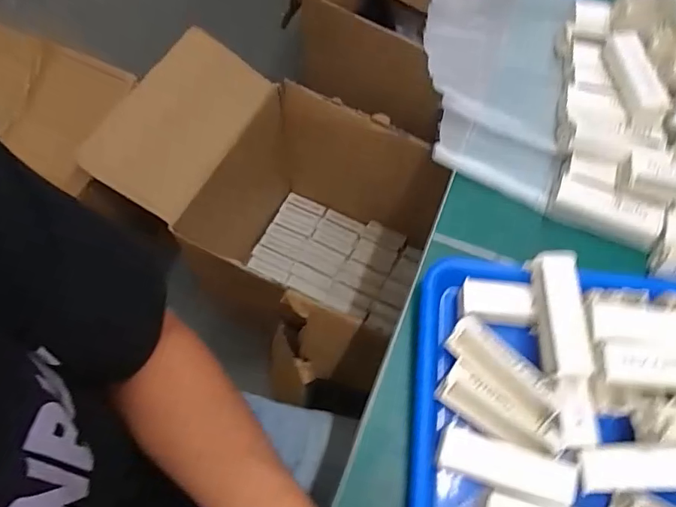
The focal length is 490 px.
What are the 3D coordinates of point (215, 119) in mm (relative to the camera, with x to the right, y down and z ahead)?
(-247, -273, 1035)

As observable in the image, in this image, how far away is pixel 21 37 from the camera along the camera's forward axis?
897 millimetres

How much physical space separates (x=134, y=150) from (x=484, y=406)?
0.947 meters

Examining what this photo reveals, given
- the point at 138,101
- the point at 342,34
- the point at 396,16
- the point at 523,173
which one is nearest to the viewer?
the point at 523,173

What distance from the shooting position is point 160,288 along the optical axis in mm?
359

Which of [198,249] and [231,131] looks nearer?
[198,249]

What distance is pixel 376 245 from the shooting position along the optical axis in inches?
47.47

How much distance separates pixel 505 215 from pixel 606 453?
0.241 meters

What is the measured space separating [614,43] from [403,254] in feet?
2.398

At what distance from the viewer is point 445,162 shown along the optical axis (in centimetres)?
50.6

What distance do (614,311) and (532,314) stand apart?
0.063m

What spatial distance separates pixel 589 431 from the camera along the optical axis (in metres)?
0.375

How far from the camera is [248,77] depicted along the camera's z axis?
3.139ft

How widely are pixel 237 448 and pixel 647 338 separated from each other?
32.0cm

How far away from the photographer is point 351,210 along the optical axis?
1.215 meters

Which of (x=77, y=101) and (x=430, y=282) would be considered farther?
(x=77, y=101)

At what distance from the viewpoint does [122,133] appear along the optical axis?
1061 mm

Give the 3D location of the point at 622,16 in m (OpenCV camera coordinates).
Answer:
(0.309, -0.257, 0.525)

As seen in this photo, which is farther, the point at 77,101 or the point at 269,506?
the point at 77,101

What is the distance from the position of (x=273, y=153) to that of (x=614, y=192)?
2.667ft

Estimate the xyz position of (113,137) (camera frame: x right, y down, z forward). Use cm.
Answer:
(-46.4, -24.1, 106.3)

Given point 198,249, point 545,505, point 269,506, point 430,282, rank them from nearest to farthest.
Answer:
point 269,506
point 545,505
point 430,282
point 198,249

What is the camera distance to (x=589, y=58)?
540 millimetres
